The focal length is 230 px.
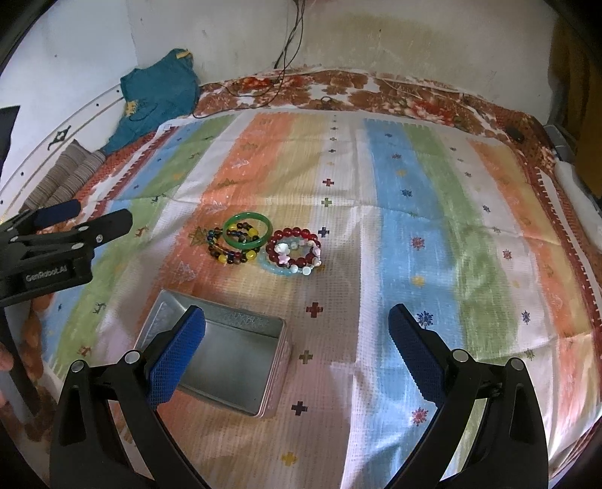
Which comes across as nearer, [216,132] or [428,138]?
[428,138]

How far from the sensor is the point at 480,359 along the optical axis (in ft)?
0.629

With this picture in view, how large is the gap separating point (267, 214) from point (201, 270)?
13.0cm

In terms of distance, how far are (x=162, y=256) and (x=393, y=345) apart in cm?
34.2

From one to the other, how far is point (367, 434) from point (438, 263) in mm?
237

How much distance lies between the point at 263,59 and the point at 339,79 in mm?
353

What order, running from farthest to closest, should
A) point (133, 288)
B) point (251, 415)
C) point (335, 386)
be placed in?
1. point (133, 288)
2. point (335, 386)
3. point (251, 415)

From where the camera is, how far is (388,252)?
298 millimetres

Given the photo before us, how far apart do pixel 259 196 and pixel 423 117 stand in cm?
61.2

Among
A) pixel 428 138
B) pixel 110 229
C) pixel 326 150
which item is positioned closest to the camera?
pixel 110 229

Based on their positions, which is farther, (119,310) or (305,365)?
(119,310)

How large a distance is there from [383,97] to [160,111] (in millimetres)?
825

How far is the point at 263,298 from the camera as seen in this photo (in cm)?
27.5

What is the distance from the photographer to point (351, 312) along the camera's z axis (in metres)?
0.246

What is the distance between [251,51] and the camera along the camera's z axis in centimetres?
71.3

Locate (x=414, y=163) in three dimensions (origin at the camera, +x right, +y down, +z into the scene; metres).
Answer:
(0.241, -0.176, 0.428)

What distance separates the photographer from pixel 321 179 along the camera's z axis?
1.296 ft

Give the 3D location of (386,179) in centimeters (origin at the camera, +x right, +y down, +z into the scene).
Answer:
(15.8, -12.1, 39.1)

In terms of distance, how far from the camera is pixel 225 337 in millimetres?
237

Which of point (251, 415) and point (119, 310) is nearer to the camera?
point (251, 415)

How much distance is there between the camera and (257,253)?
0.319 metres

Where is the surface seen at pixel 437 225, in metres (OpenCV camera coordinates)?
(0.217, -0.033, 0.320)

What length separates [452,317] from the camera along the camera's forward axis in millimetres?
235
